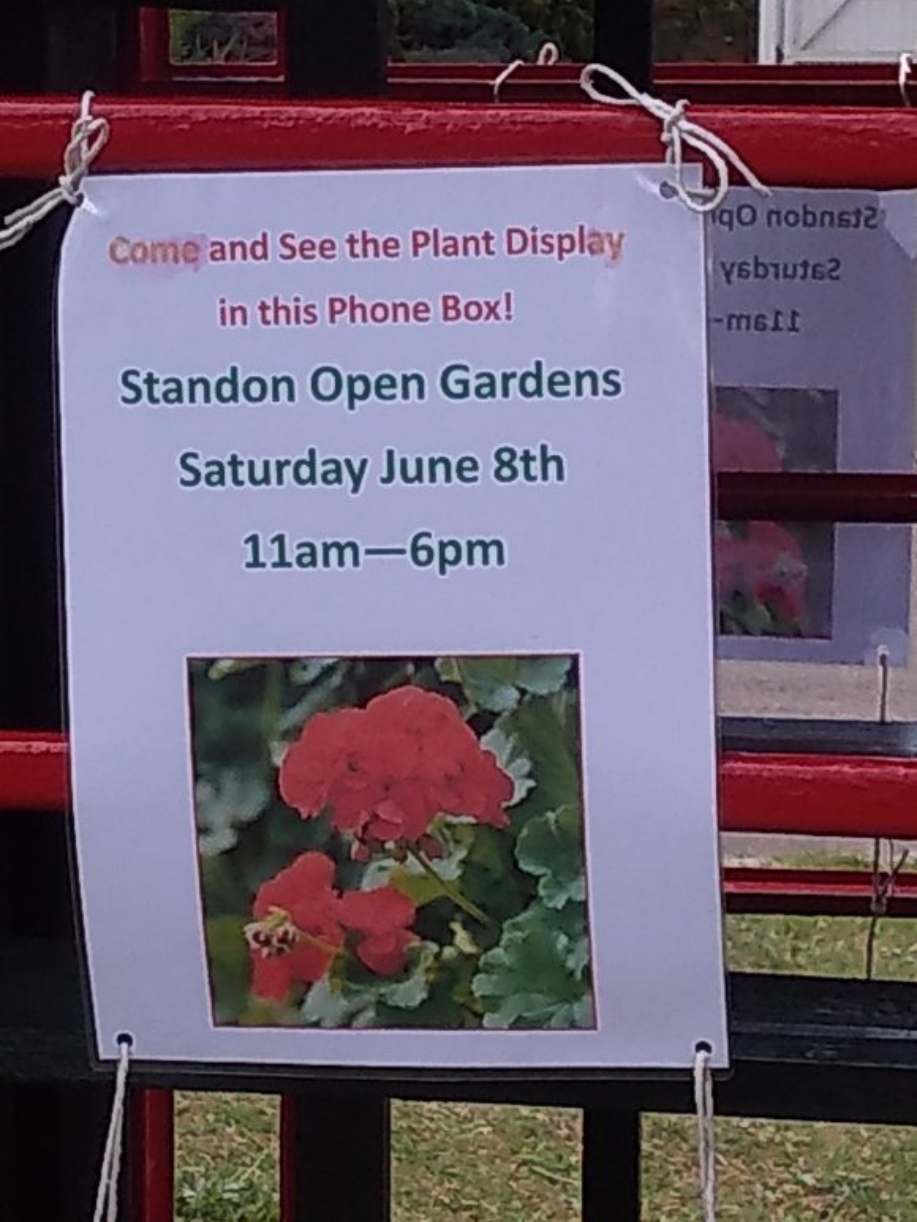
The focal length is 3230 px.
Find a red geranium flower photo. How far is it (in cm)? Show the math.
Location: (392, 840)
Endpoints: (193, 769), (587, 911)
Apparent span = √((587 − 193)² + (911 − 769)²) = 419 px
Physical span ≈ 14.2 cm
Distance = focal length × physical span / apparent span = 3230 × 14.2 / 419 = 109.5 cm
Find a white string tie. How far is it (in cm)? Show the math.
Location: (677, 139)
Endpoints: (587, 64), (767, 195)
Apparent span = √((767 − 587)² + (195 − 64)²) = 223 px
Physical span ≈ 7.4 cm
Distance = focal length × physical span / apparent span = 3230 × 7.4 / 223 = 107.2 cm
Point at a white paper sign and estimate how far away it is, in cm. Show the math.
Location: (389, 615)
Endpoints: (364, 173), (421, 1064)
Apparent span = √((421 − 364)² + (1064 − 173)²) = 893 px
Physical span ≈ 29.8 cm
Distance = focal length × physical span / apparent span = 3230 × 29.8 / 893 = 107.8 cm
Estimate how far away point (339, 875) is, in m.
1.109
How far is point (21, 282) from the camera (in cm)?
141.7
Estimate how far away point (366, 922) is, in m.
1.112
